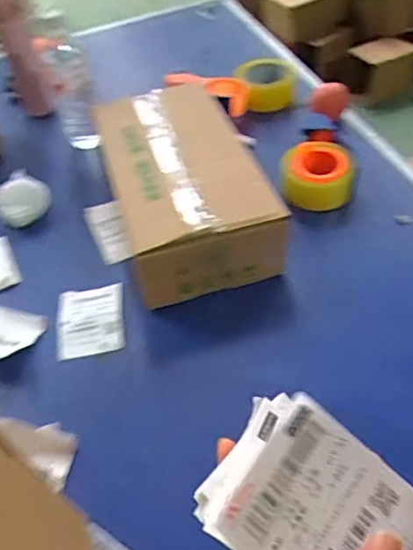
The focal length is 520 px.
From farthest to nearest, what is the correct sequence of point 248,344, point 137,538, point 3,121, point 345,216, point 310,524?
point 3,121 > point 345,216 > point 248,344 > point 137,538 > point 310,524

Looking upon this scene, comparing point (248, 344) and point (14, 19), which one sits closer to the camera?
point (248, 344)

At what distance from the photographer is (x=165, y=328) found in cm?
63.9

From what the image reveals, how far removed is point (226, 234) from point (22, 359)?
0.966ft

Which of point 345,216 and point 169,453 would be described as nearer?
point 169,453

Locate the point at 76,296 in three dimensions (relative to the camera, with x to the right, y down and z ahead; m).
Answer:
(-0.175, 0.028, 0.695)

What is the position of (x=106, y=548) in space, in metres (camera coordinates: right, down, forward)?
(-0.094, 0.257, 0.491)

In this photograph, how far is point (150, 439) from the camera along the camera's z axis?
22.62 inches

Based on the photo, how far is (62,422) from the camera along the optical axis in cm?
58.6

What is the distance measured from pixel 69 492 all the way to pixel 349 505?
0.36m

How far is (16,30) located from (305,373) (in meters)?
0.79

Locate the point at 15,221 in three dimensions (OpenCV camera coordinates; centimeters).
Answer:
(-28.9, -8.1, 78.1)

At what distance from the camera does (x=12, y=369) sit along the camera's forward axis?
2.063 feet

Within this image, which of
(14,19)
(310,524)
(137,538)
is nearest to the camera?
(310,524)

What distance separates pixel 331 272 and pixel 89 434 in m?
0.36

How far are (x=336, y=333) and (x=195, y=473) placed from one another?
9.03 inches

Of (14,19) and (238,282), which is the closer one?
(238,282)

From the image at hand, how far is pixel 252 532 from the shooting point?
0.777 feet

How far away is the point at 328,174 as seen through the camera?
764 millimetres

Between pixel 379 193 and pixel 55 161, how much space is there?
1.736 ft

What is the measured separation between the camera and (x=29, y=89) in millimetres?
1022

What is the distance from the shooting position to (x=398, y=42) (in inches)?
94.37

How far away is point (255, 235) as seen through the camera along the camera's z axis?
0.63 meters
